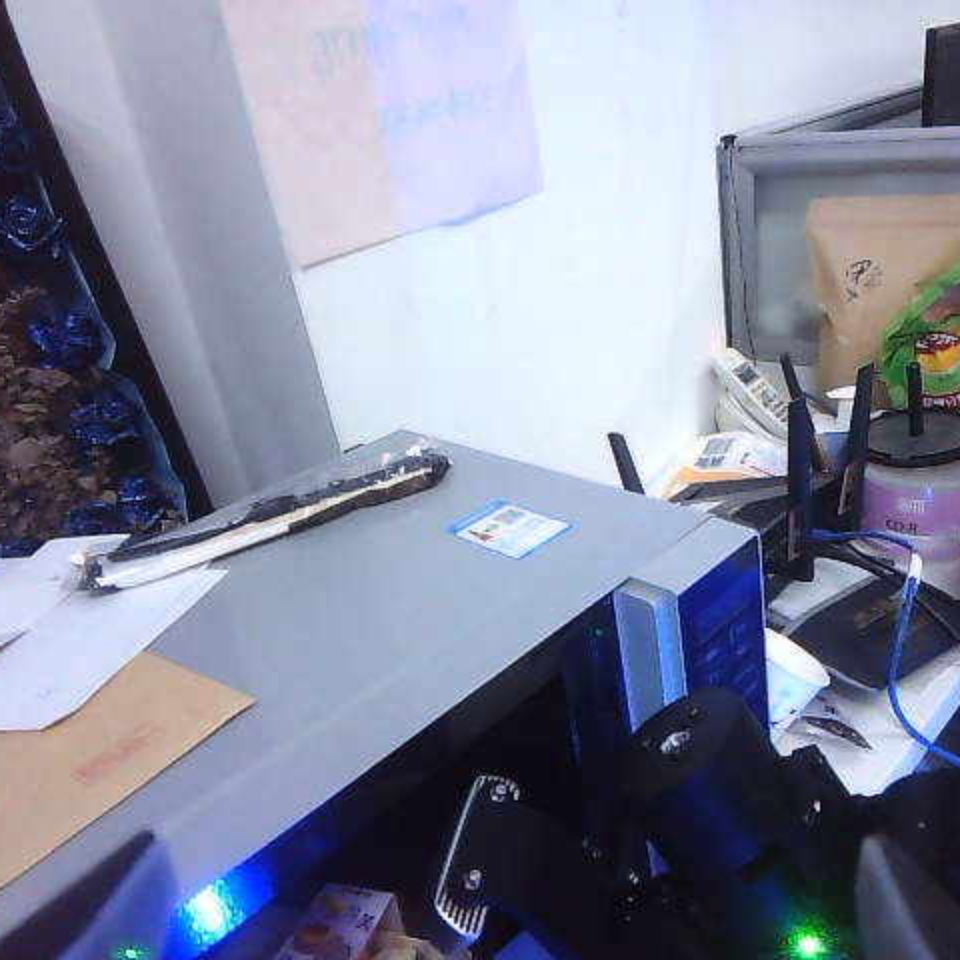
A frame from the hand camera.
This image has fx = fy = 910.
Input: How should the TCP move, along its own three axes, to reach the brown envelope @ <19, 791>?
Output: It's 0.228 m left, 0.209 m down and 0.196 m forward in the gripper's frame.
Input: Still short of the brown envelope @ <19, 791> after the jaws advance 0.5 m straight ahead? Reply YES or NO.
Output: NO
